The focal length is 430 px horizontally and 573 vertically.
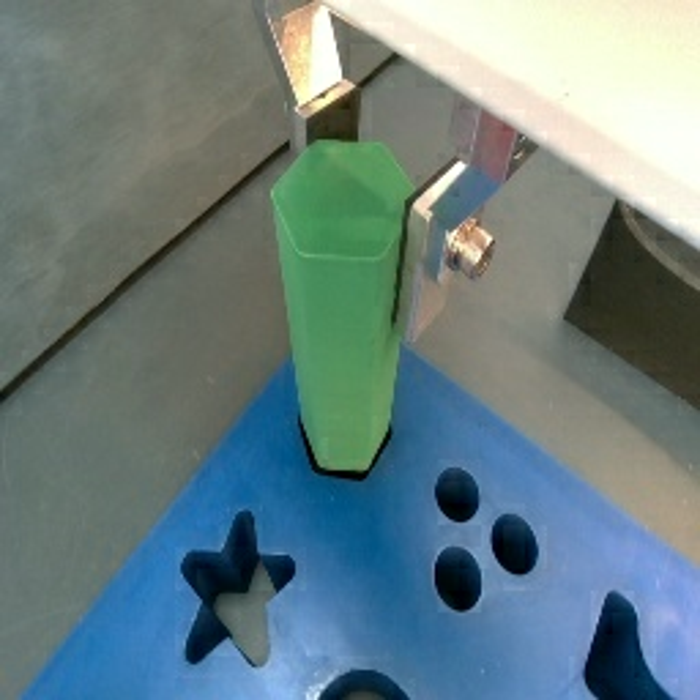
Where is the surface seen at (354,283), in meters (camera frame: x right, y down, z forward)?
(0.003, -0.015, 0.119)

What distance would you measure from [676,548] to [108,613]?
0.269 metres

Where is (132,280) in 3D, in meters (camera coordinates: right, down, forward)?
(-0.154, -0.040, 0.314)

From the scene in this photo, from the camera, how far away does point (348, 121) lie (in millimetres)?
143

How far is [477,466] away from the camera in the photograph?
7.39 inches

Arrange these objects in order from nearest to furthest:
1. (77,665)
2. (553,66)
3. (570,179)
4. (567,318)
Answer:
1. (553,66)
2. (77,665)
3. (567,318)
4. (570,179)

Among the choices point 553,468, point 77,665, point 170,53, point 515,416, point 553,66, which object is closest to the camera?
point 553,66

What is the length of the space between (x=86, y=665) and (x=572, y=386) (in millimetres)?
270

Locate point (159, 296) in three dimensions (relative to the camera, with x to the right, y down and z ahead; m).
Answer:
(-0.130, -0.030, 0.306)

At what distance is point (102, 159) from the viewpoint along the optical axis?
0.971 feet

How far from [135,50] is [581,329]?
0.345 metres

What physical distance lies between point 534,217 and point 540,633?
0.819 ft

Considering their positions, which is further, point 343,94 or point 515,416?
point 515,416

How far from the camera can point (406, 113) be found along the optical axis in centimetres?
40.4

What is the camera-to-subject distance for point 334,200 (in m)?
0.123

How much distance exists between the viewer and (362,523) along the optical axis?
0.583 feet

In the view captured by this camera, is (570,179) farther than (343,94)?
Yes

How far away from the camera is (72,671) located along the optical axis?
15.6 centimetres

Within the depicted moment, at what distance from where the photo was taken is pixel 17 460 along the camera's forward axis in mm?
250

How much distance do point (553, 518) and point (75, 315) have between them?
300 millimetres

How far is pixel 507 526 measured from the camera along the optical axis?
0.595 ft

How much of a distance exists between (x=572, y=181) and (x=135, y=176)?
1.132ft

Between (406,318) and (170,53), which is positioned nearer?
(406,318)
